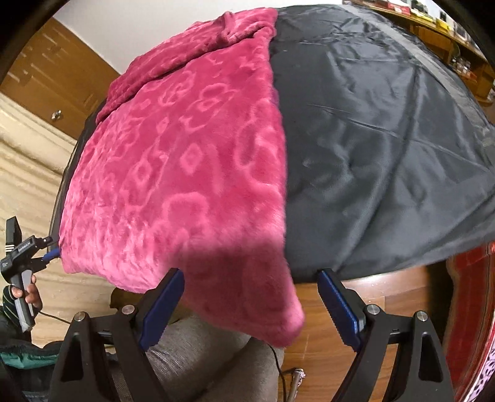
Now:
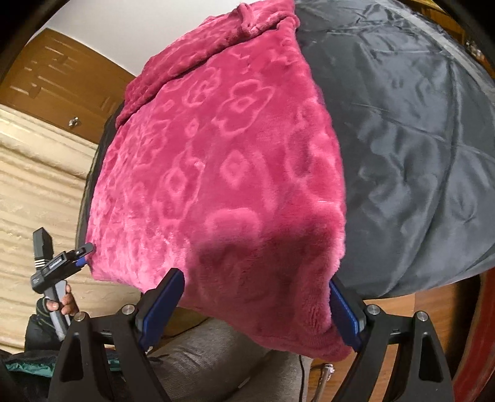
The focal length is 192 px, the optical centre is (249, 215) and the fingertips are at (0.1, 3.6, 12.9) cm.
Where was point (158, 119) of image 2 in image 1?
[135, 116]
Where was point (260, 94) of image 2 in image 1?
[224, 96]
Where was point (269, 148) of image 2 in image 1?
[222, 141]
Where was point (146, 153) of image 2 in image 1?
[120, 147]
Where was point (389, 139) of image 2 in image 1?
[337, 134]
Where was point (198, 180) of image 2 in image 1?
[161, 170]
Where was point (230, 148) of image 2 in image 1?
[190, 142]
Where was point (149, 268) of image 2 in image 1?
[113, 254]
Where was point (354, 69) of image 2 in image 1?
[315, 75]
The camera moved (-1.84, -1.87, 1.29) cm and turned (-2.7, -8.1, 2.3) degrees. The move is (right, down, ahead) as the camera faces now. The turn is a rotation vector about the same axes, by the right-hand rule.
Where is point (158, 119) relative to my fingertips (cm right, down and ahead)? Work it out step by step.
Same point in image 1: (135, 116)
Lens distortion: too large to triangulate
Depth ≈ 25.1 cm
Right of the camera ≈ -14.4 cm
Down from the camera ≈ -15.3 cm
From the fingertips = (right, down, depth) - fingertips = (-14.4, -15.3, 25.1) - (0.1, 3.6, 12.9) = (-14.5, -18.9, 12.2) cm
Would the fingertips close on that exact spot? no
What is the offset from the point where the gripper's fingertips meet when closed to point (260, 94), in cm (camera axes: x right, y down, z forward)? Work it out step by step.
Same point in image 1: (224, 96)
Lens distortion: too large to triangulate
Depth ≈ 16.0 cm
Right of the camera ≈ 1.1 cm
Down from the camera ≈ -11.8 cm
From the fingertips = (right, down, depth) - fingertips = (1.1, -11.8, 16.0) - (0.1, 3.6, 12.9) = (1.0, -15.4, 3.1) cm
Would the fingertips close on that exact spot? no
